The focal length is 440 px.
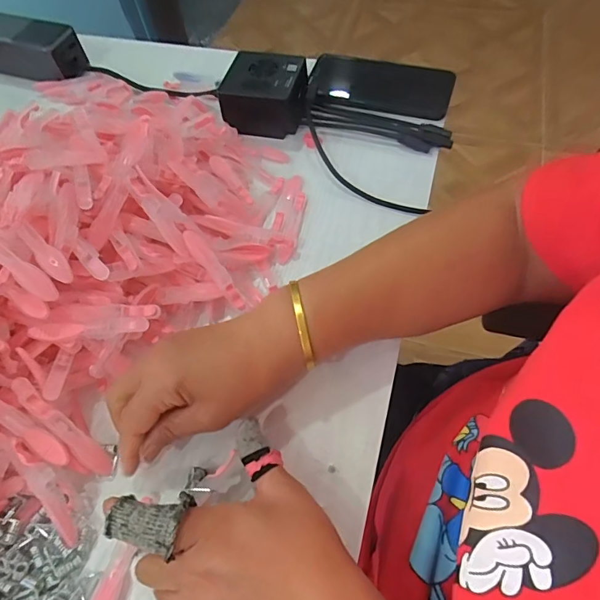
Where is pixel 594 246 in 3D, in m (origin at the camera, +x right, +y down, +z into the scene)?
(0.160, -0.029, 0.241)

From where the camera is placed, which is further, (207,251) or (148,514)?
(207,251)

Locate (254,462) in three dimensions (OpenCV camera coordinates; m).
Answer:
(-0.028, 0.100, 0.273)

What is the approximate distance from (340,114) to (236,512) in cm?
40.1

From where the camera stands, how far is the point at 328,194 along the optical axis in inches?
16.78

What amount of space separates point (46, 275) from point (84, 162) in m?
0.107

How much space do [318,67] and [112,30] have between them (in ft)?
5.327

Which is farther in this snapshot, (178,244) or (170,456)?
(178,244)

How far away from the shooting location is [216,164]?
433mm

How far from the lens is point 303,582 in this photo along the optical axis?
0.221 meters

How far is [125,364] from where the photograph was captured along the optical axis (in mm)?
329

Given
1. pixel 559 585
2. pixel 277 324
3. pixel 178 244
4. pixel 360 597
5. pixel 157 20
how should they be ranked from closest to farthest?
pixel 559 585 < pixel 360 597 < pixel 277 324 < pixel 178 244 < pixel 157 20

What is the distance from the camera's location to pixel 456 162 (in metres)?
1.532

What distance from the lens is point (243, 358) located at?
10.93 inches

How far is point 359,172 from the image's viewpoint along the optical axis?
46.5cm

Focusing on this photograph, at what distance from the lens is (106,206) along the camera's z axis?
0.345 m

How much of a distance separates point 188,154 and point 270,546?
13.66 inches

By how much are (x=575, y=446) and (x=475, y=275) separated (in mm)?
124

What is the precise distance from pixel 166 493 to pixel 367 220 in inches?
10.96

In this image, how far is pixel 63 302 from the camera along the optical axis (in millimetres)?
323

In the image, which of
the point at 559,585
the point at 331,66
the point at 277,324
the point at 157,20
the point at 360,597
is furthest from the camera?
the point at 157,20

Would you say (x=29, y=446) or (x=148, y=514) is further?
(x=29, y=446)

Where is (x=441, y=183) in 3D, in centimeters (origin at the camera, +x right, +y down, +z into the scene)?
(46.9, -38.7, 146.6)
